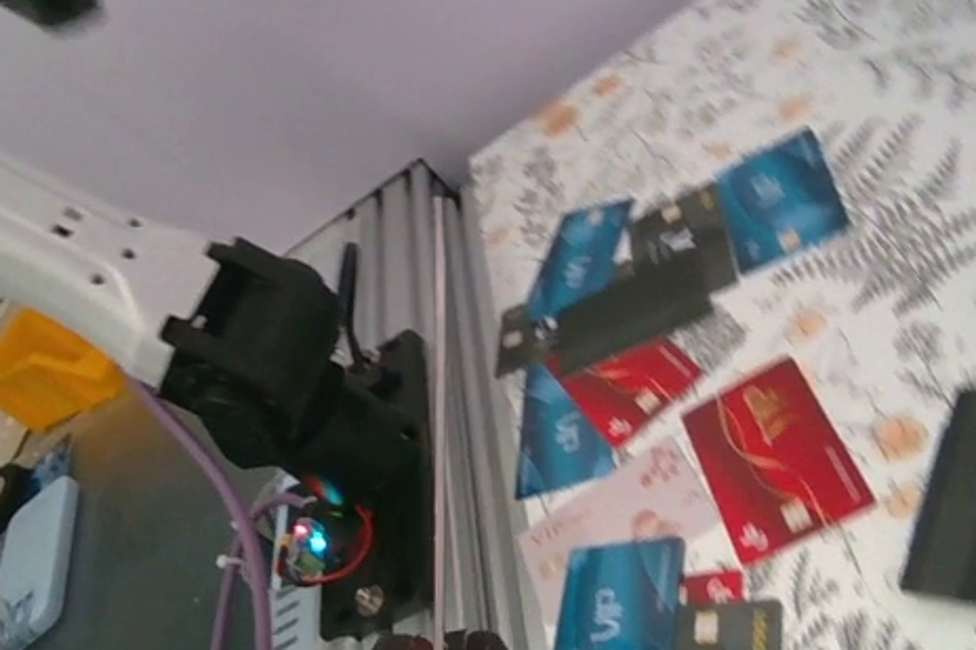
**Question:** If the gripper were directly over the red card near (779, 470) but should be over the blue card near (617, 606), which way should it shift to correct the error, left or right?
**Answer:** left

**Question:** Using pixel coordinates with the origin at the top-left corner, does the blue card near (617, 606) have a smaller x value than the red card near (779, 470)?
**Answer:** yes

